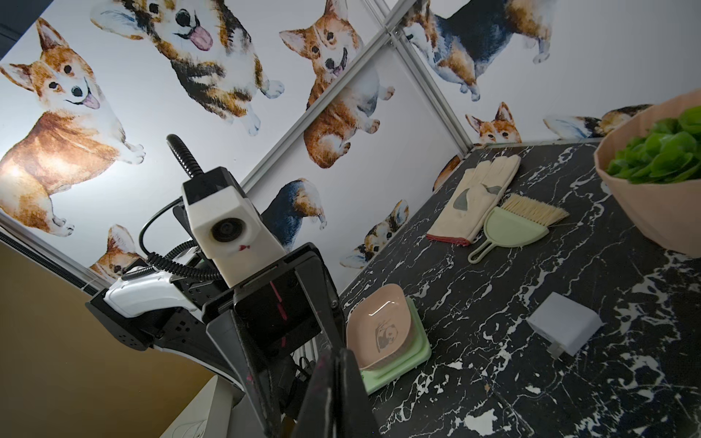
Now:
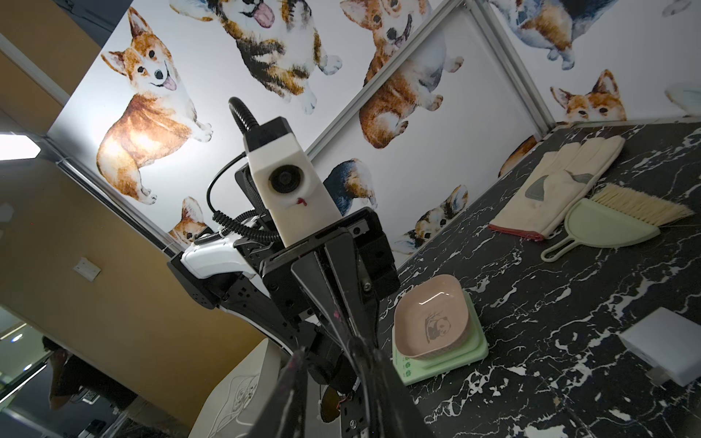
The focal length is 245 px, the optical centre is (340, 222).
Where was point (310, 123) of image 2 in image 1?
[255, 144]
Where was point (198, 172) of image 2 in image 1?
[128, 197]
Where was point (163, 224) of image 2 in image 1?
[83, 258]
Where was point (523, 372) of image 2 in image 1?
[460, 366]
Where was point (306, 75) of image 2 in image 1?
[248, 97]
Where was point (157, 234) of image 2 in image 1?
[75, 270]
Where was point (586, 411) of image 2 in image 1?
[509, 391]
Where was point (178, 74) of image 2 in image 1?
[101, 91]
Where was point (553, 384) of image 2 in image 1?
[484, 373]
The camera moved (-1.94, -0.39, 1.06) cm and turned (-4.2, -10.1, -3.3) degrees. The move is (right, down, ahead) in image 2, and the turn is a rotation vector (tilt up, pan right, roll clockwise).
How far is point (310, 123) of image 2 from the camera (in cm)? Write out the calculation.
Match in image 1: (255, 144)
Lens distortion: small
Corrected for the turn = (255, 144) rotated by (4.2, 10.1, 3.3) degrees = (304, 124)
Parallax in x = 304 − 310 = -6 px, too small to triangulate
Depth by eye ≈ 69.2 cm
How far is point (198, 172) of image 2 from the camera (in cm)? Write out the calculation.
Match in image 1: (128, 197)
Lens distortion: small
Corrected for the turn = (128, 197) rotated by (4.2, 10.1, 3.3) degrees = (194, 173)
Parallax in x = 194 − 198 = -4 px, too small to triangulate
Depth by eye ≈ 72.0 cm
